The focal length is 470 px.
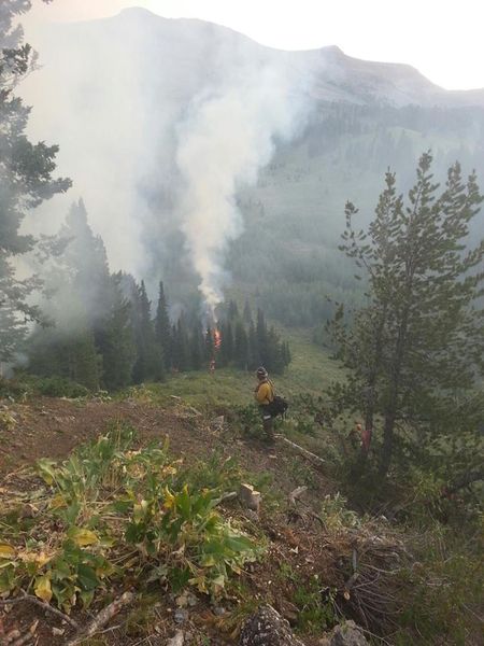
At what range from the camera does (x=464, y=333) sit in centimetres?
1166

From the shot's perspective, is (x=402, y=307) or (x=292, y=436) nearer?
(x=402, y=307)

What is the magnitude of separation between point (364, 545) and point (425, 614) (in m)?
0.74

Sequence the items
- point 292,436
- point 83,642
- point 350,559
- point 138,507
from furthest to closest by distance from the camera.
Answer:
point 292,436
point 350,559
point 138,507
point 83,642

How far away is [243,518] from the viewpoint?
4.36 m

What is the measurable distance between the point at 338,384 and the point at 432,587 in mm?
9190

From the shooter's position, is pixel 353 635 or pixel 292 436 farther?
pixel 292 436

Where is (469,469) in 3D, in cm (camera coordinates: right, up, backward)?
(517, -334, -1064)

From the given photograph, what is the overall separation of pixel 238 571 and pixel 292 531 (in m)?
1.16

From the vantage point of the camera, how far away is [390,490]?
12.0 meters

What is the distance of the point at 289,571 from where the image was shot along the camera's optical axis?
3.80m

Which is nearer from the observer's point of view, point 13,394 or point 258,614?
point 258,614

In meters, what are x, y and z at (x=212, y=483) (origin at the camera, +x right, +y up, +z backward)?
(-0.31, -1.70, -4.96)

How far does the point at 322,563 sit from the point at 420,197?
10.1 m

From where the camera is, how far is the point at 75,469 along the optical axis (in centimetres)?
388

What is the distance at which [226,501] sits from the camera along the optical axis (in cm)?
461

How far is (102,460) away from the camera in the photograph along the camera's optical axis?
165 inches

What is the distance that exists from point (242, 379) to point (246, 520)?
58.3 metres

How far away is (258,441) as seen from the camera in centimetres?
1238

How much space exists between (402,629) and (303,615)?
2.94ft

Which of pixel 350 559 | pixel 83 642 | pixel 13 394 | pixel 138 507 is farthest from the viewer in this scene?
pixel 13 394

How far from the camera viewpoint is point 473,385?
12.1m

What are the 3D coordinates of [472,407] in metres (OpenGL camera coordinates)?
(5.63, -2.06, -11.42)
